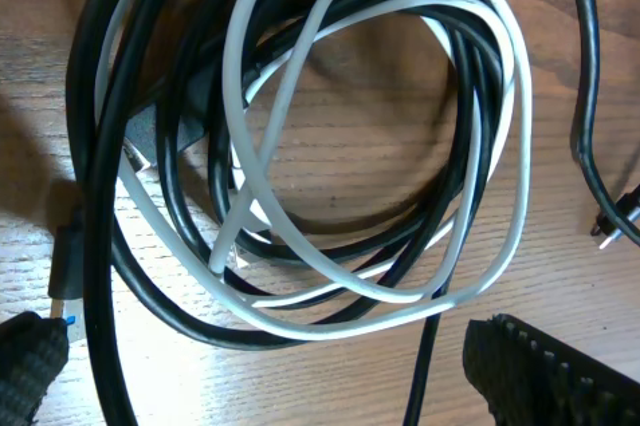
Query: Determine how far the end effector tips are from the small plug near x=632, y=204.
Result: 18 centimeters
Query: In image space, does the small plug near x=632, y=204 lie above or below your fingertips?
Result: above
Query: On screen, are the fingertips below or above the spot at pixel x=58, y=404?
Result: above
